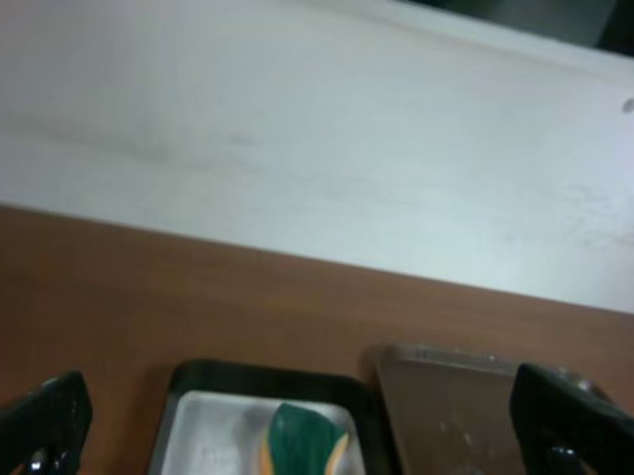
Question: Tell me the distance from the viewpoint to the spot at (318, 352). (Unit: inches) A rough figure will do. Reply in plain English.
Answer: The camera sees the spot at (318, 352) at a depth of 20 inches.

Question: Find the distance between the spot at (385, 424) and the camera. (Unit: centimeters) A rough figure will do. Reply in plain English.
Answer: The range from the camera to the spot at (385, 424) is 43 centimeters.

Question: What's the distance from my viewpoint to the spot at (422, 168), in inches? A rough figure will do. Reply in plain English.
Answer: In camera coordinates, the spot at (422, 168) has a depth of 25 inches.

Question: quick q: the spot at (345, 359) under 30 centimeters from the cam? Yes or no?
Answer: no

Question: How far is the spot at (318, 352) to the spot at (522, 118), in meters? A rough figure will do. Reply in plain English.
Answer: The distance of the spot at (318, 352) from the spot at (522, 118) is about 0.43 meters.

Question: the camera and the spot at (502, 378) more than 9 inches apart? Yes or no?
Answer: yes

